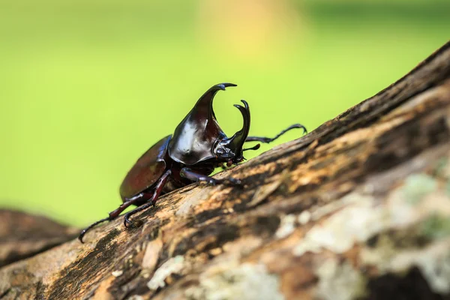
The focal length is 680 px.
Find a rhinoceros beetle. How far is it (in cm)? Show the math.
Position in the image: (186, 157)
Endpoints: (80, 234), (298, 124)
Size in the image = √((298 − 80)² + (234 − 124)²) = 244 px
Physical size ≈ 7.9 cm
Distance = focal length × physical size / size in the image = 680 × 7.9 / 244 = 22.0 cm
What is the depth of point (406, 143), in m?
0.151
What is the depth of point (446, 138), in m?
0.147
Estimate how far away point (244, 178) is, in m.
0.174
